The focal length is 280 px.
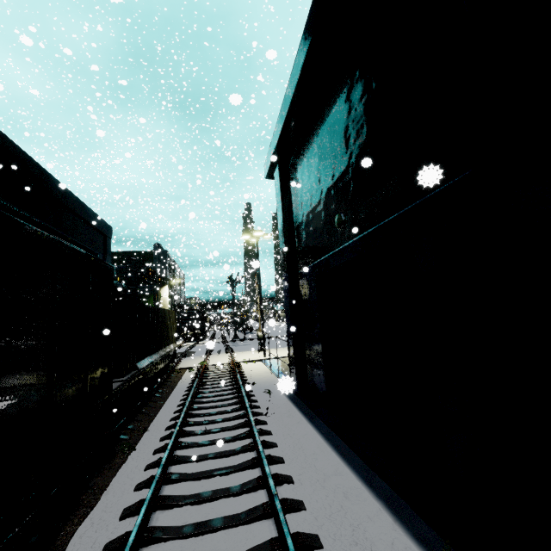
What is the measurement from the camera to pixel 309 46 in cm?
706

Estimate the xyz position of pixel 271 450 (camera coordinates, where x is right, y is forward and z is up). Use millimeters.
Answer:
(-92, 6566, -4176)

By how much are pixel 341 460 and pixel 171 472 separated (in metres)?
3.64

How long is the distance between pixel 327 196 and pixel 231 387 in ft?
30.7

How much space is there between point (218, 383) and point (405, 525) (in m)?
10.9

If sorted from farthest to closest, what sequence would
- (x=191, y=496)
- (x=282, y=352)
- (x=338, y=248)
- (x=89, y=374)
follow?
1. (x=282, y=352)
2. (x=338, y=248)
3. (x=89, y=374)
4. (x=191, y=496)

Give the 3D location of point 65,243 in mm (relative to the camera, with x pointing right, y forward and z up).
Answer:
(-3967, 5191, 608)

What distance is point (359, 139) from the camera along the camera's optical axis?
6.50m

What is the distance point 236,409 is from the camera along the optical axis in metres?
9.52

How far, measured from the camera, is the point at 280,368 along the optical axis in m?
17.2

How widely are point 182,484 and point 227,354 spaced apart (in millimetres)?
19843

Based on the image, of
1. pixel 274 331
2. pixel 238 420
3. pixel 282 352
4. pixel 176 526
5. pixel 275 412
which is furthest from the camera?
pixel 274 331

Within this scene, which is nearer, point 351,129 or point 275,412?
point 351,129

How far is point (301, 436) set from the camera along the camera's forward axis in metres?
7.45

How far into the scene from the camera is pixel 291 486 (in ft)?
16.8

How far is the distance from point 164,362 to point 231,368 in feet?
13.3

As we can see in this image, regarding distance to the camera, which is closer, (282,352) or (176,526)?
(176,526)

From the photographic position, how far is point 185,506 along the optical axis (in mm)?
4816

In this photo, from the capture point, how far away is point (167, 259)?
45000 mm

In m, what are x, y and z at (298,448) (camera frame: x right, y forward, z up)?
(0.56, 6.77, -4.24)

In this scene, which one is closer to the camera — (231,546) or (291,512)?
(231,546)

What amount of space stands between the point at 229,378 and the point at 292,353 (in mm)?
5025

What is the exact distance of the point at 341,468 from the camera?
19.0 ft
